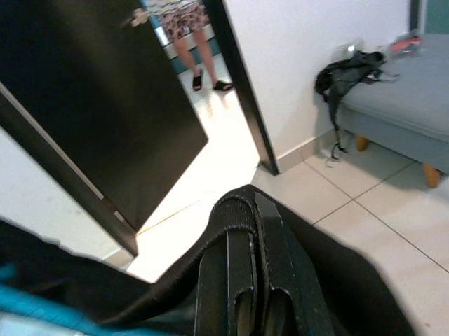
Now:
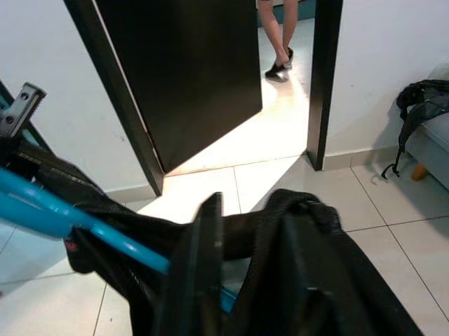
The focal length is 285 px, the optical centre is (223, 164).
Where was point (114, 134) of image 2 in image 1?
[69, 211]
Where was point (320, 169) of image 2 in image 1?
[277, 172]
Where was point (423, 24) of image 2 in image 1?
[305, 22]
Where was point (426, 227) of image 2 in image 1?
[385, 188]
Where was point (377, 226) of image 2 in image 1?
[345, 203]
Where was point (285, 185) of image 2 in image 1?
hidden
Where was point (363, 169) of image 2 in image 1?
[315, 157]
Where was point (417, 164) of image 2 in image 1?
[356, 137]
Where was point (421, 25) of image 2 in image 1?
[305, 23]
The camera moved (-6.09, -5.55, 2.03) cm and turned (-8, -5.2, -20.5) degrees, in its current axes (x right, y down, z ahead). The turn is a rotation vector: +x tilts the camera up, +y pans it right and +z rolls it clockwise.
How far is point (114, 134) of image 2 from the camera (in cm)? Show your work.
Same point in image 1: (69, 211)
Lens distortion: small
With the camera's turn undone = (69, 211) rotated by (8, 5.2, 20.5) degrees = (101, 121)
Parallax in x = 101 - 114 = -13 px
Pixels from centre = 101 - 223 = -122 px
Depth = (focal length × move right - pixels from centre × move ahead) / parallax = (285 × (-6.09) - (-122) × 2.03) / (-13) = (-1735.65 - (-247.66)) / (-13) = -1487.99 / (-13) = 114.5 cm
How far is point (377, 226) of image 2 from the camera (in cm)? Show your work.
Same point in image 1: (345, 203)
Lens distortion: small
With the camera's turn undone = (345, 203) rotated by (8, 5.2, 20.5) degrees = (358, 210)
Parallax in x = 358 - 377 = -19 px
Pixels from centre = 358 - 223 = 135 px
Depth = (focal length × move right - pixels from centre × move ahead) / parallax = (285 × (-6.09) - 135 × 2.03) / (-19) = (-1735.65 - 274.05) / (-19) = -2009.7 / (-19) = 105.8 cm
